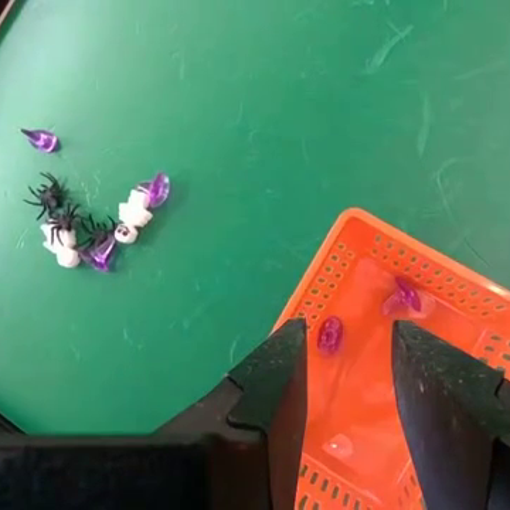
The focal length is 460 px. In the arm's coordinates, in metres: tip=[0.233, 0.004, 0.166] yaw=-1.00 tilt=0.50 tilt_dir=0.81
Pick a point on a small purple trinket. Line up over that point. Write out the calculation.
Small purple trinket: at (330, 326)
Going straight down, the gripper lands at: (363, 327)
Gap right in the picture ~ -0.020 m
Gap up in the picture ~ 0.001 m
Picture right, in the arm's axes = (cos(yaw), sin(yaw)) = (cos(-1.00), sin(-1.00)) = (0.540, -0.841)
Picture up, in the arm's axes = (-sin(yaw), cos(yaw)) = (0.841, 0.540)
Move = gap right * picture right + gap up * picture up = -0.020 * (0.540, -0.841) + 0.001 * (0.841, 0.540) = (-0.010, 0.017) m
New position = tip + move = (0.233, 0.004) + (-0.010, 0.017) = (0.223, 0.021) m
Length of the move = sqrt((-0.010)**2 + 0.017**2) = 0.01972 m
Lined up before the move (within 0.02 m)? 0.01972 < 0.02, so yes
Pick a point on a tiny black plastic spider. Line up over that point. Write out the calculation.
Tiny black plastic spider: at (51, 193)
Going straight down, the gripper lands at: (363, 327)
Gap right in the picture ~ -0.217 m
Gap up in the picture ~ 0.094 m
Picture right, in the arm's axes = (cos(yaw), sin(yaw)) = (cos(-1.00), sin(-1.00)) = (0.540, -0.841)
Picture up, in the arm's axes = (-sin(yaw), cos(yaw)) = (0.841, 0.540)
Move = gap right * picture right + gap up * picture up = -0.217 * (0.540, -0.841) + 0.094 * (0.841, 0.540) = (-0.038, 0.233) m
New position = tip + move = (0.233, 0.004) + (-0.038, 0.233) = (0.195, 0.237) m
Length of the move = sqrt((-0.038)**2 + 0.233**2) = 0.236 m
Lined up before the move (within 0.02 m)? 0.236 >= 0.02, so no
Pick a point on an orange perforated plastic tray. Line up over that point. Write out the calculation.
Orange perforated plastic tray: at (356, 475)
Going straight down, the gripper lands at: (363, 327)
Gap right in the picture ~ -0.006 m
Gap up in the picture ~ -0.087 m
Picture right, in the arm's axes = (cos(yaw), sin(yaw)) = (cos(-1.00), sin(-1.00)) = (0.540, -0.841)
Picture up, in the arm's axes = (-sin(yaw), cos(yaw)) = (0.841, 0.540)
Move = gap right * picture right + gap up * picture up = -0.006 * (0.540, -0.841) + (-0.087) * (0.841, 0.540) = (-0.076, -0.042) m
New position = tip + move = (0.233, 0.004) + (-0.076, -0.042) = (0.157, -0.038) m
Length of the move = sqrt((-0.076)**2 + (-0.042)**2) = 0.087 m
Lined up before the move (within 0.02 m)? 0.087 >= 0.02, so no
